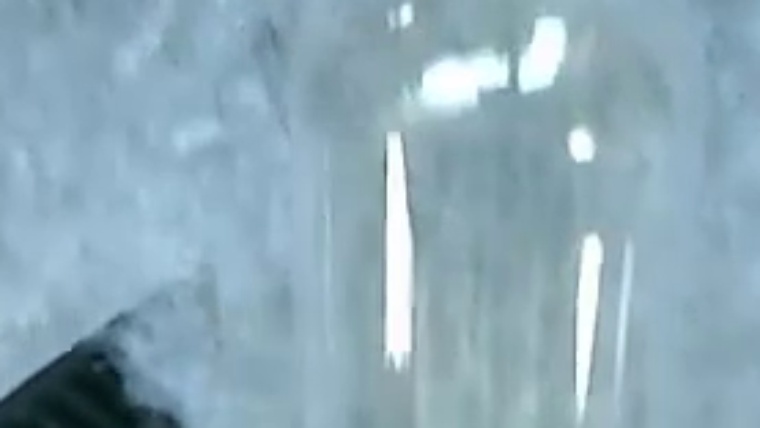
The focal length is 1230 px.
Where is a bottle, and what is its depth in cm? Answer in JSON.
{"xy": [495, 89], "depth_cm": 14.0}
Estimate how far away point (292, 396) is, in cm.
16.8
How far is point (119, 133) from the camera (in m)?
0.152
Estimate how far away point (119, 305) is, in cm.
16.4
